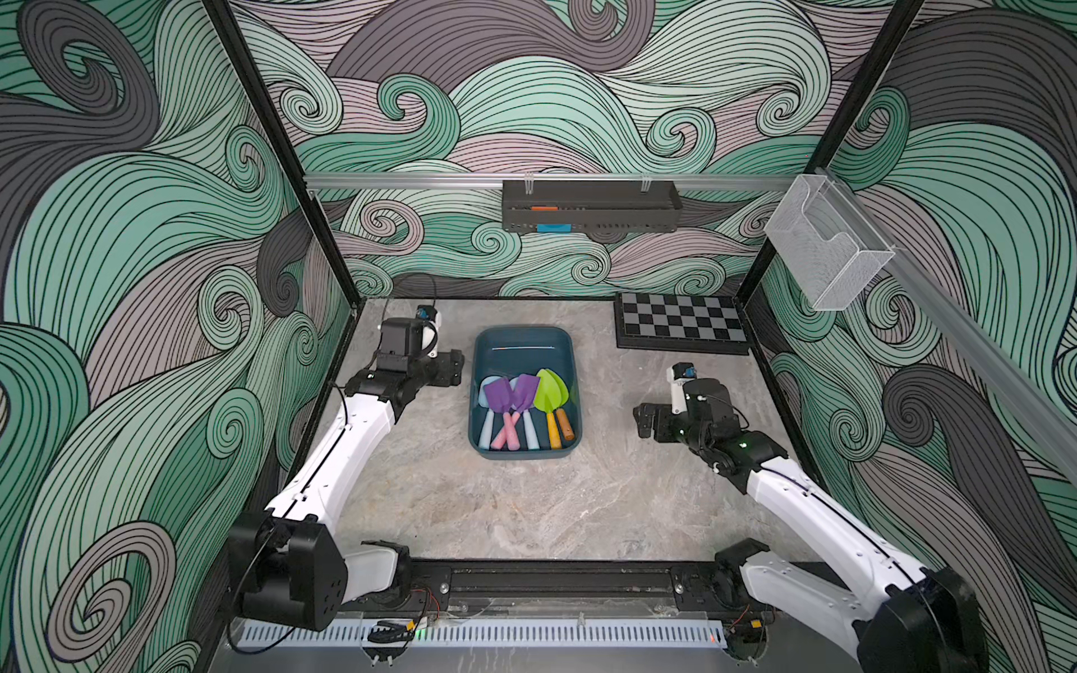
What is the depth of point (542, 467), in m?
0.900
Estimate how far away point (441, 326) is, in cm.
76.8
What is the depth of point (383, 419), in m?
0.543
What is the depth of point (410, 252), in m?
1.156
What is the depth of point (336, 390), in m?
1.038
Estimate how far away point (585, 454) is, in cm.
92.1
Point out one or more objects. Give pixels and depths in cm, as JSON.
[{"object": "green shovel wooden handle", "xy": [561, 383], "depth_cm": 102.2}, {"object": "black folding chessboard", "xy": [700, 322], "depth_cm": 112.5}]
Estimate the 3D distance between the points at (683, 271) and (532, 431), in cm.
66.3
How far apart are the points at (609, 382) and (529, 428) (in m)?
0.250
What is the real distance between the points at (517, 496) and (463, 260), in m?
0.667
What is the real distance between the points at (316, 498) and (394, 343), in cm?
24.8
